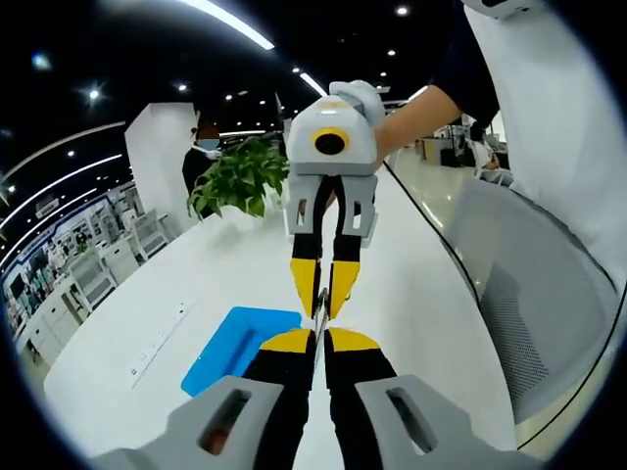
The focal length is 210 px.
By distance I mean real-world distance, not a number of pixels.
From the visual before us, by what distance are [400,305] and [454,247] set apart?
0.221 meters

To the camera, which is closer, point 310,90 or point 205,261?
point 205,261

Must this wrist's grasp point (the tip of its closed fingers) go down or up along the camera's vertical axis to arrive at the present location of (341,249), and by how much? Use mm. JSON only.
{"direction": "up", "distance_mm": 48}

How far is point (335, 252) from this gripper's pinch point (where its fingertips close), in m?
0.066

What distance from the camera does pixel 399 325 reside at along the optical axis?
10.35 inches

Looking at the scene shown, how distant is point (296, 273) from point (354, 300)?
0.688ft

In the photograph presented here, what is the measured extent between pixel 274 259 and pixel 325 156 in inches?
15.93

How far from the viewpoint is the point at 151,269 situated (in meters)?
0.655

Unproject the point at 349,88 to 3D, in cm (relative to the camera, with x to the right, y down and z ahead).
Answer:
(2.7, -12.4, 14.1)

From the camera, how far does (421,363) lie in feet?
0.643

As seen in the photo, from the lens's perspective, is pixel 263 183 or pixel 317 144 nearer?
pixel 317 144

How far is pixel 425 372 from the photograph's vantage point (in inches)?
7.20

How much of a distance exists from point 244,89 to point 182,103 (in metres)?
1.360

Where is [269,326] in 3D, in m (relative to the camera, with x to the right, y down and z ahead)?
(-0.074, 0.141, 0.292)

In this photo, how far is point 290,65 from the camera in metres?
2.893

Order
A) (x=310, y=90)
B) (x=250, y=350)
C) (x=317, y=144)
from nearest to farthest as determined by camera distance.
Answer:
(x=317, y=144)
(x=250, y=350)
(x=310, y=90)

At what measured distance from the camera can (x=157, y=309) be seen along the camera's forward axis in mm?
397

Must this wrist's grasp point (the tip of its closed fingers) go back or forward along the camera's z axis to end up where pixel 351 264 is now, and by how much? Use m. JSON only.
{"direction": "forward", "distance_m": 0.040}

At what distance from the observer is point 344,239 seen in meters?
0.164

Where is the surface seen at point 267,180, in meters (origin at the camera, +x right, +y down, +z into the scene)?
(-0.172, -0.190, 0.686)

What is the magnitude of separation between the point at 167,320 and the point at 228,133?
5217mm

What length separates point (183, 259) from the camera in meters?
0.667

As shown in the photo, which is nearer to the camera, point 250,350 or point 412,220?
point 250,350

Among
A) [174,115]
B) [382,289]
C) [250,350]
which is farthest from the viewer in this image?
[174,115]

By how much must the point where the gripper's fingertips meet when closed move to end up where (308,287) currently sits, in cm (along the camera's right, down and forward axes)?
(-1.1, -1.9, 4.0)

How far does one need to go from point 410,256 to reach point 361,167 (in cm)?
30.4

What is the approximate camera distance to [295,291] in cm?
39.2
